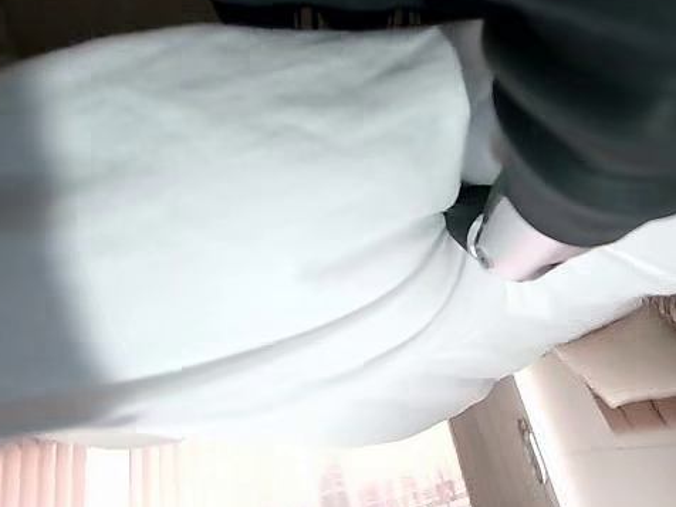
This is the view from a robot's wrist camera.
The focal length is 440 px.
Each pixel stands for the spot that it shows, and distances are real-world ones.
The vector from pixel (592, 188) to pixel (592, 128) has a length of 2 centimeters.
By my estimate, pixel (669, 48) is 7 centimeters from the camera.
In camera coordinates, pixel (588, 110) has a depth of 8 centimeters.
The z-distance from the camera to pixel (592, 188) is 10 centimeters.
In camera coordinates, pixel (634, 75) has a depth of 7 centimeters.
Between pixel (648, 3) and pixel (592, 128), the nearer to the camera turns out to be pixel (648, 3).
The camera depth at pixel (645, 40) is 7 centimeters.
